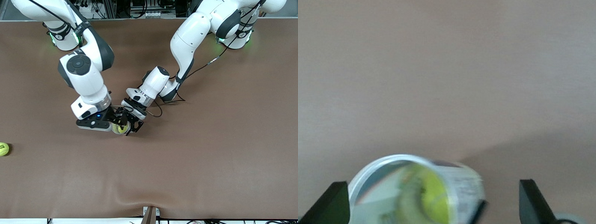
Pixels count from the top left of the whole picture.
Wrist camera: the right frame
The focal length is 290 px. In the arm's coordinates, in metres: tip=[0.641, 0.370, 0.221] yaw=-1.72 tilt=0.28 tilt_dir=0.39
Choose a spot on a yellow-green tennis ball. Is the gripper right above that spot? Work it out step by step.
Yellow-green tennis ball: pixel (429, 202)
Spot straight below the gripper: (445, 172)
Offset right in the picture ≈ -0.027 m
Offset up in the picture ≈ -0.041 m
Picture right, in the arm's axes = (cos(yaw), sin(yaw)) = (cos(-1.72), sin(-1.72)) = (-0.149, -0.989)
Picture up, in the arm's axes = (-sin(yaw), cos(yaw)) = (0.989, -0.149)
Move = offset right * picture right + offset up * picture up = -0.027 * (-0.149, -0.989) + (-0.041) * (0.989, -0.149) = (-0.037, 0.033) m
Goal = tip + move = (0.641, 0.370) + (-0.037, 0.033) = (0.604, 0.403) m
Distance to move = sqrt((-0.037)^2 + 0.033^2) = 0.050 m
Lined up (within 0.02 m)? 0.050 >= 0.02, so no
